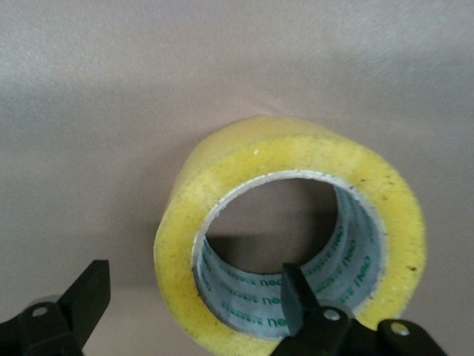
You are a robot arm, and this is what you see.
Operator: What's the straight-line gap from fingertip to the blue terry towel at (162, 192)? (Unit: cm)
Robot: I don't see the blue terry towel anywhere in the frame.
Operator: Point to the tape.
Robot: (279, 145)
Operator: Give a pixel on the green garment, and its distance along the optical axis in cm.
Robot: I can't find the green garment in this picture.
